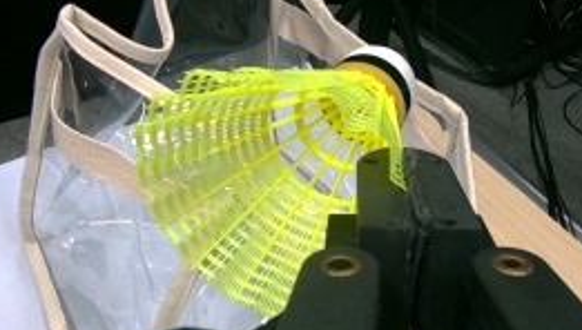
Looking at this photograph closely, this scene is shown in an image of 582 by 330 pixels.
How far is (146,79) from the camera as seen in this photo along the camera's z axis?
0.898ft

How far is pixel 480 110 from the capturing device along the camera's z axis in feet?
4.962

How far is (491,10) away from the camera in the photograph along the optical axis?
149.6cm

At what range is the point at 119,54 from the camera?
0.294 m

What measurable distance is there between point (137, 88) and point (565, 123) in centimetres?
152.9

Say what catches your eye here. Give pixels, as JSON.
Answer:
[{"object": "shuttlecock", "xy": [268, 170]}]

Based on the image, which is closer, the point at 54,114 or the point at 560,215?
the point at 54,114

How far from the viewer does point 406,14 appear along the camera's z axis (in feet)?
4.261

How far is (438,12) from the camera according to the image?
5.516ft

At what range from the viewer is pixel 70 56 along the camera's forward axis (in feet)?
0.979

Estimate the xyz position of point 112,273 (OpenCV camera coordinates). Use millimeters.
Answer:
(-134, 83, 394)

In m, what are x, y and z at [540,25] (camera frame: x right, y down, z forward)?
(0.827, -0.463, 1.501)

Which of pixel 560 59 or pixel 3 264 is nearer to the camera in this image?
pixel 3 264

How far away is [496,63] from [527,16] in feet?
0.678

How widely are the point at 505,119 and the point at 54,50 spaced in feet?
4.719

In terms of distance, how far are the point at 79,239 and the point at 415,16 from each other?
1550mm

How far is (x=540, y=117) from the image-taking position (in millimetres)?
1470

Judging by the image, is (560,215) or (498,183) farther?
(560,215)
